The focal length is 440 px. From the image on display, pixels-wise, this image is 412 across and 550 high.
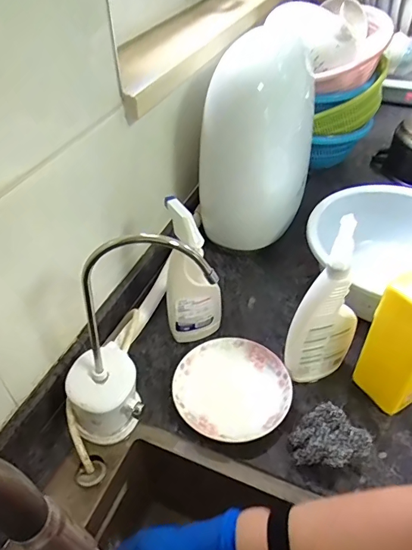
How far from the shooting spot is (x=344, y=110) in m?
0.973

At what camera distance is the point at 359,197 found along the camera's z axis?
0.853 m

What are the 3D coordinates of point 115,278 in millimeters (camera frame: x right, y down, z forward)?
(-157, 6, 759)

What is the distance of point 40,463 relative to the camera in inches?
23.96

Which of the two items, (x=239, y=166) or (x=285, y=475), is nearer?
(x=285, y=475)

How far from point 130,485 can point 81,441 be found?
175 mm

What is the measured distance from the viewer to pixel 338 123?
39.81 inches

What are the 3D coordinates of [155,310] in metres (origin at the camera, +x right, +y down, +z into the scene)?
(-0.088, 0.062, 0.766)

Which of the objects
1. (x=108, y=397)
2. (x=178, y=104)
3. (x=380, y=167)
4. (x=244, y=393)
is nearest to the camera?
(x=108, y=397)

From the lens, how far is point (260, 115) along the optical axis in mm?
738

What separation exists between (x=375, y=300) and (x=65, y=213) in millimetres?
473

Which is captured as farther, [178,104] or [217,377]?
[178,104]

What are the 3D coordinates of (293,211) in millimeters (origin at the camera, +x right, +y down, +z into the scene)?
(178, -129, 889)

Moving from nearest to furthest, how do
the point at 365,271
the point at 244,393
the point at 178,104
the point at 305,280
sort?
the point at 244,393 → the point at 178,104 → the point at 305,280 → the point at 365,271

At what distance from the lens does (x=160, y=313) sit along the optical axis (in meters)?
0.776

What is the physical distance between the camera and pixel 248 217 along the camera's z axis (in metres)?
0.856

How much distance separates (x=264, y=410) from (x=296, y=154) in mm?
479

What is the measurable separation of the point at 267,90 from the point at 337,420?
51.4cm

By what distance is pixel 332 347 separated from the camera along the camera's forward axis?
63.5 centimetres

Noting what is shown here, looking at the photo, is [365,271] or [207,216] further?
[365,271]

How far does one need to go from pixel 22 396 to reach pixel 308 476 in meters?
0.401

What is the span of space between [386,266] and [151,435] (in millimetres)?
617

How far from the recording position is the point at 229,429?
62.1 cm
